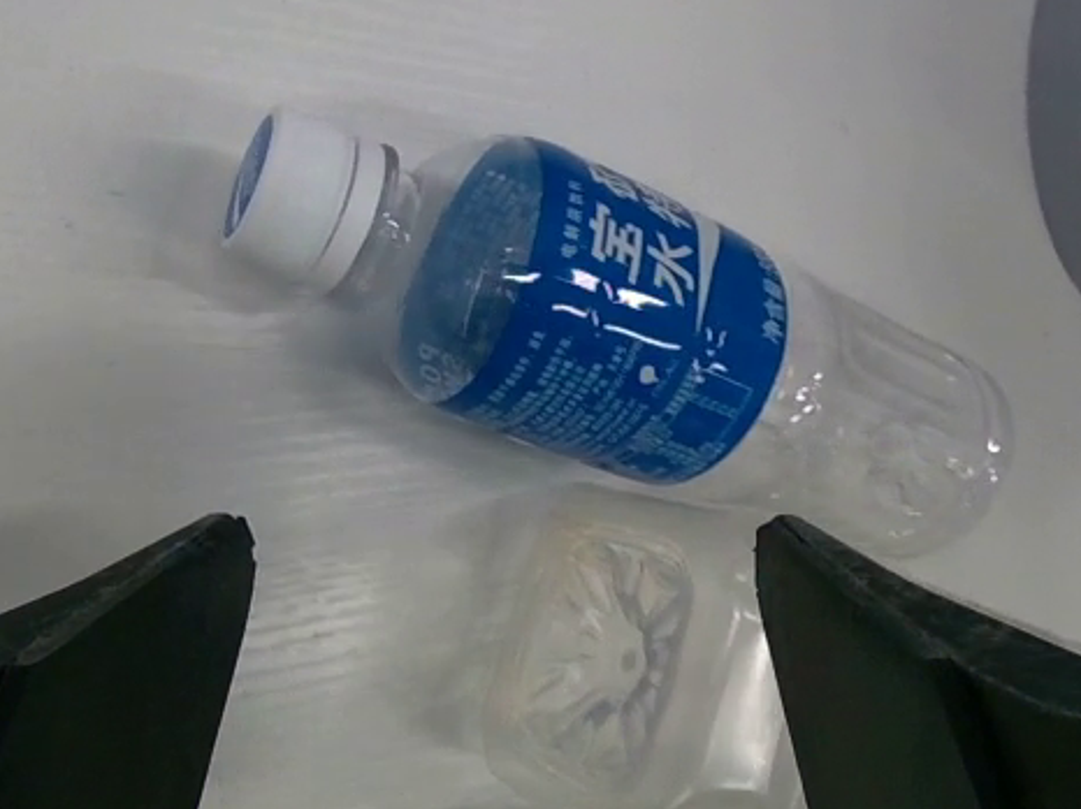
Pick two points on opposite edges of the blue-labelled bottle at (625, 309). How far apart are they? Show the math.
Real size: about 5.8 cm
Opposite edges: (567, 456), (670, 200)
Size in pixels = sqrt((670 - 567)^2 + (456 - 200)^2) = 276 px
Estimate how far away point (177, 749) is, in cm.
12.0
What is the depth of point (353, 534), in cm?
21.2
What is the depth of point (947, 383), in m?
0.324
